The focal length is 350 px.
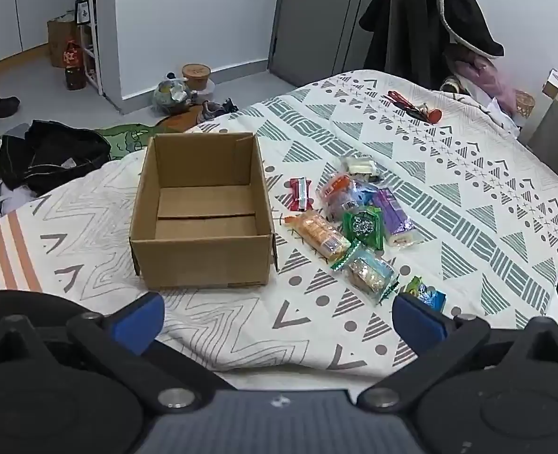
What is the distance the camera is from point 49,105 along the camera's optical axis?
1.369 m

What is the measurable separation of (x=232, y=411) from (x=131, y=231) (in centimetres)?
30.8

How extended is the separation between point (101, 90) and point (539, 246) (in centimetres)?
176.1

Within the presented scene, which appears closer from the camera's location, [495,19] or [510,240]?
[510,240]

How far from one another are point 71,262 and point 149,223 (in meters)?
0.117

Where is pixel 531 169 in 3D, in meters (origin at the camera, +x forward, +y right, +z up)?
(0.679, 0.612, 0.131)

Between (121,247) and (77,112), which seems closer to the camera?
(121,247)

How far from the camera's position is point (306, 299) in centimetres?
40.0

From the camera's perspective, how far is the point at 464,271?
17.85 inches

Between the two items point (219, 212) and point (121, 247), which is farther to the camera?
point (219, 212)

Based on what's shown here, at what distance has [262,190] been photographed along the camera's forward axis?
41.1 centimetres

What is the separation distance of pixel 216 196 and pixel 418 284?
0.998ft

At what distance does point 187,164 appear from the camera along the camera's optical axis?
0.489m

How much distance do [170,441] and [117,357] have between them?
0.103ft

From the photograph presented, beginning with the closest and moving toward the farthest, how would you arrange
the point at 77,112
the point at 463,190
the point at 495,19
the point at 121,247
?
the point at 121,247
the point at 463,190
the point at 495,19
the point at 77,112

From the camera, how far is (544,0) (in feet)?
2.416

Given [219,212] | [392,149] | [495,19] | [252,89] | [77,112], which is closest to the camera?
[219,212]

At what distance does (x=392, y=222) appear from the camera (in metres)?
0.477

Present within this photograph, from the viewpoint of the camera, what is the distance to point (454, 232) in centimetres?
50.7

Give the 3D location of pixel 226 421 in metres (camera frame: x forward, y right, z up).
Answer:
(0.056, -0.009, -0.035)

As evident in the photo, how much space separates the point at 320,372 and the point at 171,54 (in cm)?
147.9

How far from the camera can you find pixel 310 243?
0.461m

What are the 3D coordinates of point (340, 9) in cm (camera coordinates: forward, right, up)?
(135.5, 28.2, 98.4)
